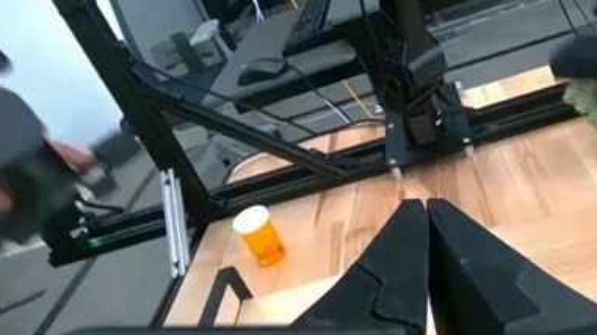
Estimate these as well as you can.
From the look of it, the surface at (226, 177) is 0.90 m from the camera.
Seen from the camera, the surface at (290, 185) lies at a depth of 0.79 m.
Looking through the camera, the surface at (162, 271) is about 0.77 m away.
Given the surface at (253, 54) and the surface at (65, 287), the farther one from the lens is the surface at (65, 287).
